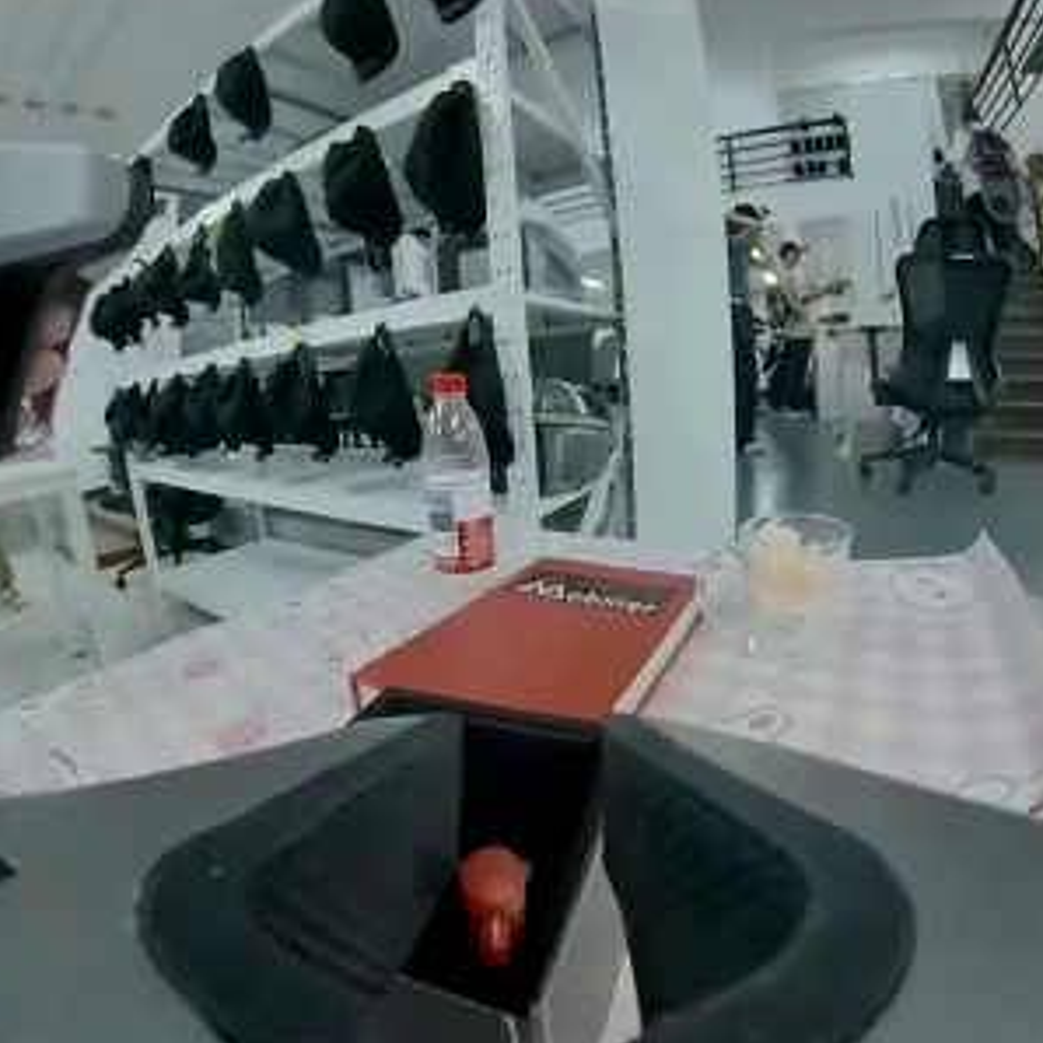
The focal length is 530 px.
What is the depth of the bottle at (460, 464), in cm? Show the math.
Actual span ≈ 19.5 cm
Opposite edges: (460, 372), (460, 572)
Span in pixels = 572 − 372 = 200 px
Distance = focal length × actual span ÷ span in pixels = 530 × 19.5 ÷ 200 = 51.7 cm
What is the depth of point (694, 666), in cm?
37.0
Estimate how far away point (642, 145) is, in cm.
118.6
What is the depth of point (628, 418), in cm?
133.7
